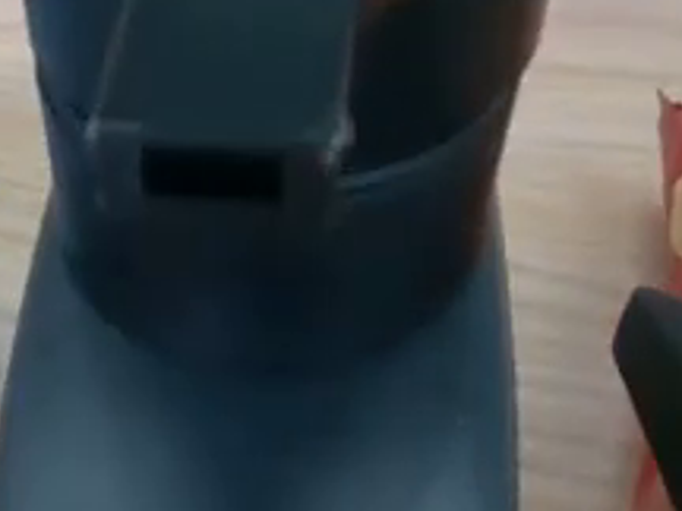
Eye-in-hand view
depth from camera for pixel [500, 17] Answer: 2.3 inches or so.
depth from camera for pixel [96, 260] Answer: 2.6 inches or so.
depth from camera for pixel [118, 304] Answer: 2.7 inches or so.
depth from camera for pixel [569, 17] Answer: 11.1 inches or so.
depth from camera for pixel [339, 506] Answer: 2.6 inches or so.
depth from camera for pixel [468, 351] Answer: 2.9 inches or so.
